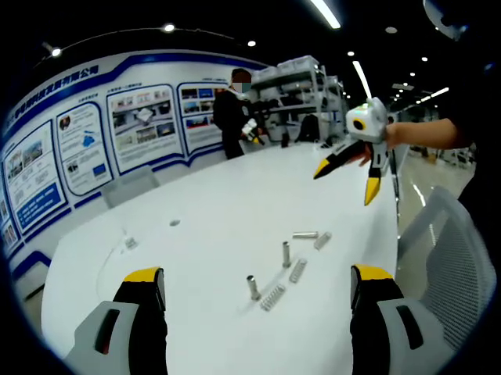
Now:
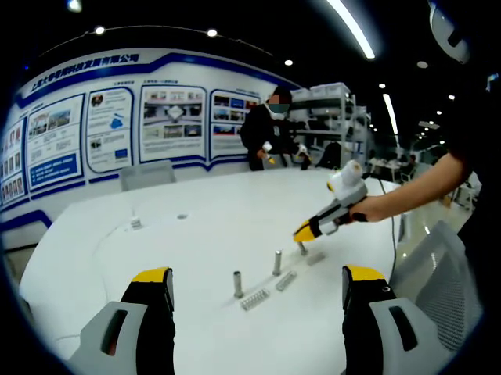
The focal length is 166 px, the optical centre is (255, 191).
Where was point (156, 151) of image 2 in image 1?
[134, 159]
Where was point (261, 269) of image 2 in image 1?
[272, 265]
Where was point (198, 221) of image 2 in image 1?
[192, 224]
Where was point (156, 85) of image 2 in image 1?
[121, 92]
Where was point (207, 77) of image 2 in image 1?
[170, 73]
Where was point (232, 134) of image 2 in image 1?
[205, 125]
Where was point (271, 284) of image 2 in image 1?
[284, 278]
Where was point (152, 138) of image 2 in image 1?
[126, 146]
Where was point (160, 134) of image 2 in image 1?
[133, 140]
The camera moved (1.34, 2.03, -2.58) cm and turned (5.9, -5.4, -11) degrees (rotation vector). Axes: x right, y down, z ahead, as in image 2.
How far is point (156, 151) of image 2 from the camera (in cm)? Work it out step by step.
In image 1: (134, 159)
Lens distortion: too large to triangulate
Depth: about 184.0 cm
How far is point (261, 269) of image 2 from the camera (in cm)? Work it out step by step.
In image 1: (272, 265)
Lens distortion: too large to triangulate
Depth: about 31.4 cm
